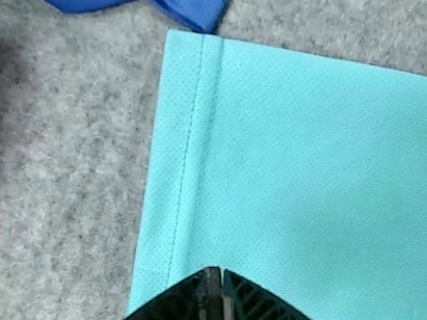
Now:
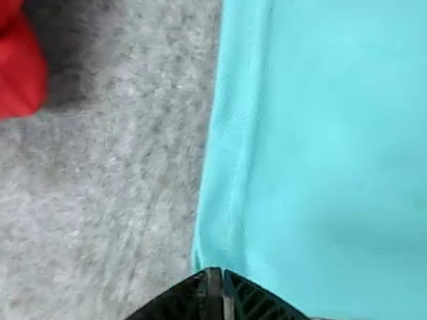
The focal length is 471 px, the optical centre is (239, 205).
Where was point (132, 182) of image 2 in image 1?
[41, 273]
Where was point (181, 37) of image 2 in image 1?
[102, 117]
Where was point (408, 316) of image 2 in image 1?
out of view
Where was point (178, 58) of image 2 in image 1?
[96, 141]
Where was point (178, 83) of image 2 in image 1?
[96, 167]
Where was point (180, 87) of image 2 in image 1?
[99, 172]
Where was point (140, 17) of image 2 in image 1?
[57, 92]
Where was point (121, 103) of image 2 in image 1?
[30, 186]
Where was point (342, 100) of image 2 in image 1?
[275, 195]
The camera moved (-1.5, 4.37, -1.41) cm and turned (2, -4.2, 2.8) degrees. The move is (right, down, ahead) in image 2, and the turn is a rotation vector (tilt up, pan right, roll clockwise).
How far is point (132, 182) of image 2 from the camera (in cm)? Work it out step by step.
In image 1: (41, 273)
Lens distortion: small
With the camera's turn undone = (41, 273) rotated by (-2, 4.2, -2.8) degrees = (83, 296)
Disparity in y = 296 − 182 = 114 px
Pixels from centre = 296 − 205 = 91 px
Depth = (focal length × move down − pixels from centre × move ahead) ÷ disparity = (471 × 4.37 − 91 × (-1.41)) ÷ 114 = (2058.27 − (-128.31)) ÷ 114 = 2186.58 ÷ 114 = 19.2 cm
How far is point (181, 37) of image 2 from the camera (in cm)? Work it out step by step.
In image 1: (102, 117)
Lens distortion: small
With the camera's turn undone = (102, 117) rotated by (-2, 4.2, -2.8) degrees = (136, 141)
Disparity in y = 141 − 37 = 104 px
Pixels from centre = 141 − 205 = -64 px
Depth = (focal length × move down − pixels from centre × move ahead) ÷ disparity = (471 × 4.37 − (-64) × (-1.41)) ÷ 104 = (2058.27 − 90.24) ÷ 104 = 1968.03 ÷ 104 = 18.9 cm
